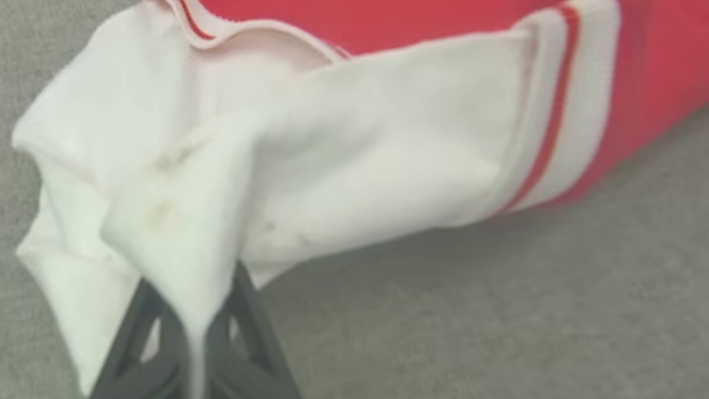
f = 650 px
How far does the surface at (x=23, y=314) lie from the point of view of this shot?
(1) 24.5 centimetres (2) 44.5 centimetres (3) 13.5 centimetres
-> 3
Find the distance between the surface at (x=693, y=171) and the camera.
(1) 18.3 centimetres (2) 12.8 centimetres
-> 1
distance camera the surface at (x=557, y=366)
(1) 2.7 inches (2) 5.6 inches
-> 2
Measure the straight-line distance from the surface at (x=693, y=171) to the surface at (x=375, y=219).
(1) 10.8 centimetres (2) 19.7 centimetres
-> 1
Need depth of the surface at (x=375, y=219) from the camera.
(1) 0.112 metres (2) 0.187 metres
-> 1
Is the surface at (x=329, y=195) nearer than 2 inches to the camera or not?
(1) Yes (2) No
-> 2
